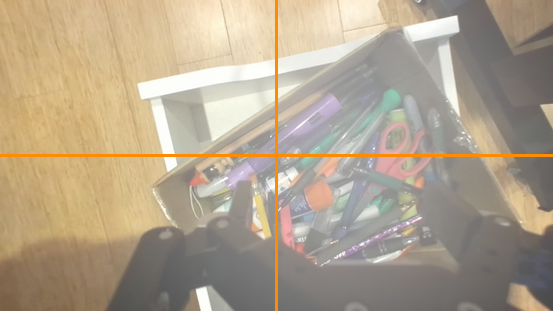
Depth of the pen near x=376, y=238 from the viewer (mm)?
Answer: The depth is 301 mm.
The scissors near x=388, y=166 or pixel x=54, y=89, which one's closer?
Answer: The nearer one is the scissors near x=388, y=166.
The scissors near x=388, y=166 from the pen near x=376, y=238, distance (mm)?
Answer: About 70 mm.
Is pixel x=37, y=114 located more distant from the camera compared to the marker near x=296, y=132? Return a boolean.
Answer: True
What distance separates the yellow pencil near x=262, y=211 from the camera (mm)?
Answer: It's 289 mm away.
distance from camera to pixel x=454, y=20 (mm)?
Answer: That's 313 mm.
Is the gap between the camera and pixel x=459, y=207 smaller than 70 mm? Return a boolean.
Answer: False
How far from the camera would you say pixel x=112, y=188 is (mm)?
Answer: Pixel x=112, y=188 sits about 803 mm away.
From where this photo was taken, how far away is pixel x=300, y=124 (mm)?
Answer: That's 269 mm.
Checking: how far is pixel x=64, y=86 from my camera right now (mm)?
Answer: The camera is 780 mm from pixel x=64, y=86.
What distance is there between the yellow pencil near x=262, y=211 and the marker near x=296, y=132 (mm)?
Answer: Roughly 80 mm.
